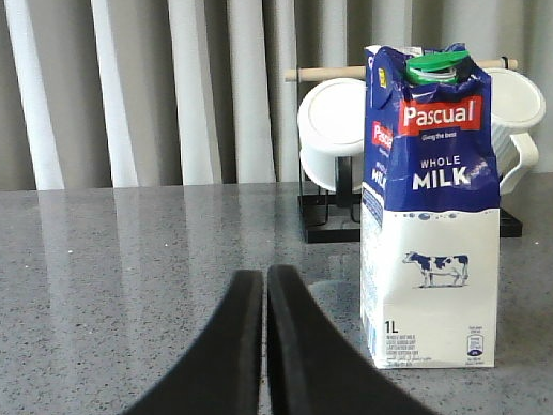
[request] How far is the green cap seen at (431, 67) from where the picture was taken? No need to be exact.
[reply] roughly 292 mm
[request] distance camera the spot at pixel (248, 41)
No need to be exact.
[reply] roughly 726 mm
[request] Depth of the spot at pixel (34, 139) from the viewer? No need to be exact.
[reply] roughly 775 mm
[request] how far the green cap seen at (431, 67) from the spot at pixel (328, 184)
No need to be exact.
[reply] roughly 261 mm
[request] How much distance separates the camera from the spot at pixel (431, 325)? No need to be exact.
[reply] roughly 336 mm
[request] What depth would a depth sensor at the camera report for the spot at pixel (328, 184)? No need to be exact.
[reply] roughly 545 mm
